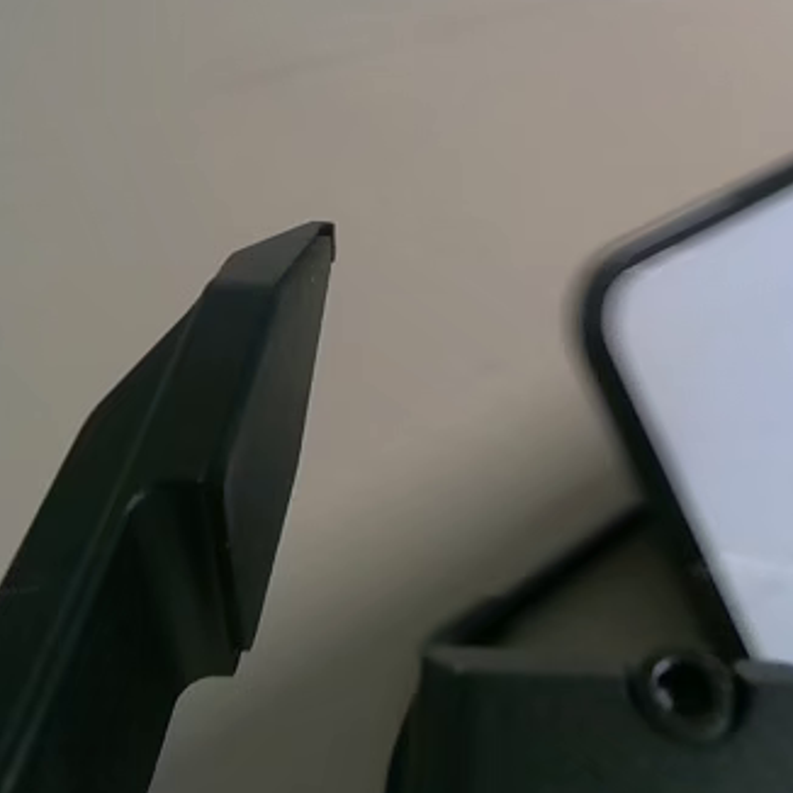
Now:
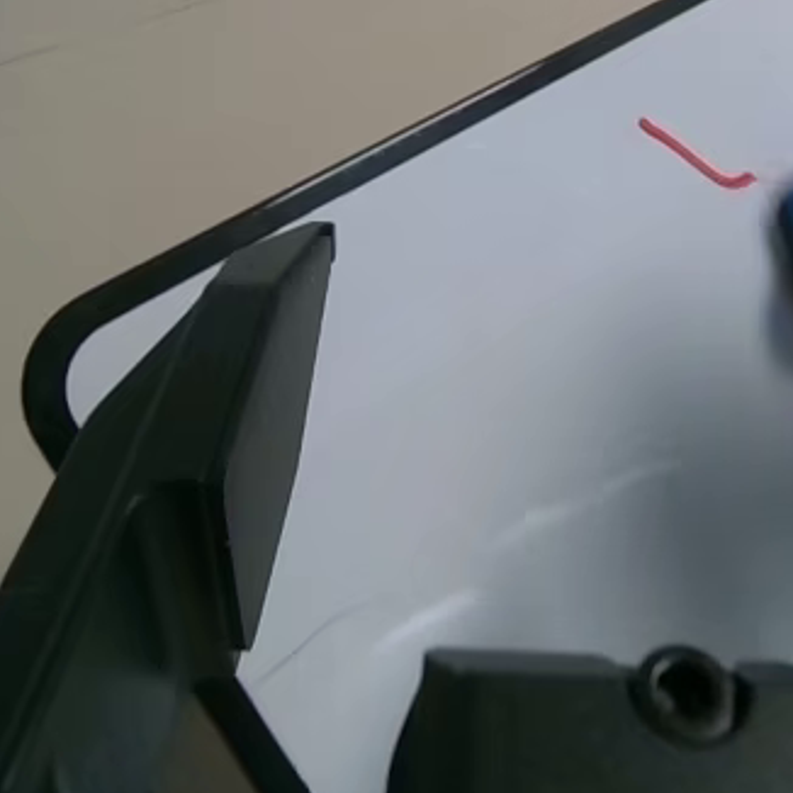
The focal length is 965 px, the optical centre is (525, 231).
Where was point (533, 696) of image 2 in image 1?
on the gripper
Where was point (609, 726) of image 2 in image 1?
on the gripper
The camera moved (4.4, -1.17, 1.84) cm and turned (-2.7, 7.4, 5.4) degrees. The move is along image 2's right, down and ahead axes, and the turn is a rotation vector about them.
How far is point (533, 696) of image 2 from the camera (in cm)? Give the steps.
Same point in image 1: it moves with the camera, so can't triangulate
Depth by eye ≈ 5.8 cm
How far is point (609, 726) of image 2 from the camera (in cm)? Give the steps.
Same point in image 1: it moves with the camera, so can't triangulate
Depth by eye ≈ 5.7 cm
